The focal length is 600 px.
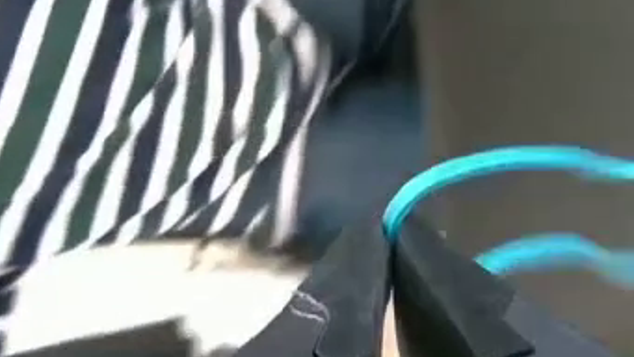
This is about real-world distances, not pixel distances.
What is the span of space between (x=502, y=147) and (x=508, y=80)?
43 mm

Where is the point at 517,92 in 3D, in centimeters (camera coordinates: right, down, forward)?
(12.6, -5.4, 37.0)

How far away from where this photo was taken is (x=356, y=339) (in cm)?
6.4

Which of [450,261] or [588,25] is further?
[588,25]

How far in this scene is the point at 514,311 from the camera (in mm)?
70

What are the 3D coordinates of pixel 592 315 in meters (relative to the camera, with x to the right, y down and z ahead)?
(0.158, 0.078, 0.342)

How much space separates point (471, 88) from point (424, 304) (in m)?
0.34

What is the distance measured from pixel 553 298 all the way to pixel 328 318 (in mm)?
329

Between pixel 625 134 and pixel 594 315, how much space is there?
0.10 metres

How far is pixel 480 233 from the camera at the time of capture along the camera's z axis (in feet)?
1.31

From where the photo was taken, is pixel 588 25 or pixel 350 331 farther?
pixel 588 25

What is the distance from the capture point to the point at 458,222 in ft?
1.35

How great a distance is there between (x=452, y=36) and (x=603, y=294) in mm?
190

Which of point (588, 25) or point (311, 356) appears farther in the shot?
point (588, 25)

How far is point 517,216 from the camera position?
14.79 inches

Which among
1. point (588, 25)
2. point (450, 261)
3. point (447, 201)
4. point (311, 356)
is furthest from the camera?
point (447, 201)

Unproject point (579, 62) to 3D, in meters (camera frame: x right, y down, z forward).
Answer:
(0.151, -0.067, 0.337)

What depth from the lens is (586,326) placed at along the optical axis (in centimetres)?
34.4

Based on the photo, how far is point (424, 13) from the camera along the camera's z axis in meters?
0.42

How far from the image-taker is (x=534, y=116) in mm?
362

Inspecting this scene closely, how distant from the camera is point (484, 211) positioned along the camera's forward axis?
1.298 feet

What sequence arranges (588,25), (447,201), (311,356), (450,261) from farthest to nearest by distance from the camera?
(447,201) → (588,25) → (450,261) → (311,356)

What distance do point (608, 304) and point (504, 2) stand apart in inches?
7.52
